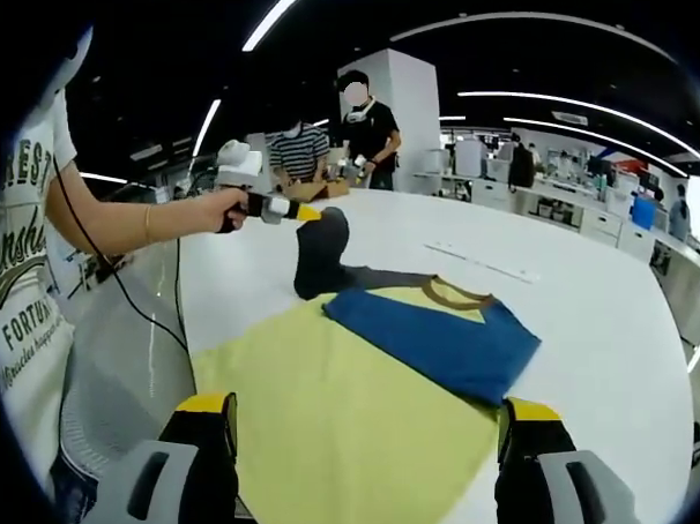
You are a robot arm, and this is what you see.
The spot at pixel 305,432 is at a depth of 196 millimeters.
The spot at pixel 367,373 is at a depth of 255 millimeters.
The spot at pixel 342,444 is at a depth of 180 millimeters.
The spot at pixel 556,195 is at a depth of 1635 millimeters.
The spot at pixel 298,286 is at a depth of 446 millimeters.
The spot at pixel 199,332 is at a depth of 366 millimeters.
